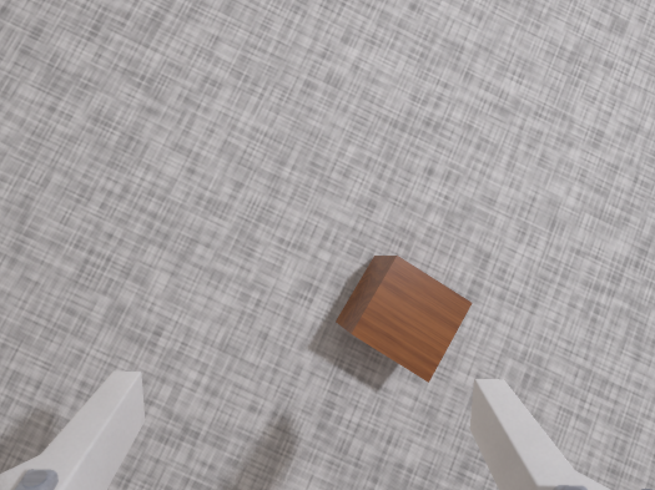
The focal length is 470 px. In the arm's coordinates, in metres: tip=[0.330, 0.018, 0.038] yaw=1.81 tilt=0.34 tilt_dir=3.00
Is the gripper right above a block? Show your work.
Block: at (404, 314)
Going straight down, the gripper lands at: (281, 335)
Gap right in the image: about 0.058 m
Gap up in the image: about 0.017 m
Image right, in the arm's axes = (cos(yaw), sin(yaw)) = (cos(1.81), sin(1.81)) = (-0.237, 0.972)
Image up, in the arm's axes = (-sin(yaw), cos(yaw)) = (-0.972, -0.237)
Move = gap right * image right + gap up * image up = 0.058 * (-0.237, 0.972) + 0.017 * (-0.972, -0.237) = (-0.030, 0.052) m
New position = tip + move = (0.330, 0.018) + (-0.030, 0.052) = (0.300, 0.070) m
Distance to move = sqrt((-0.030)^2 + 0.052^2) = 0.060 m
Lined up (within 0.02 m)? 0.060 >= 0.02, so no
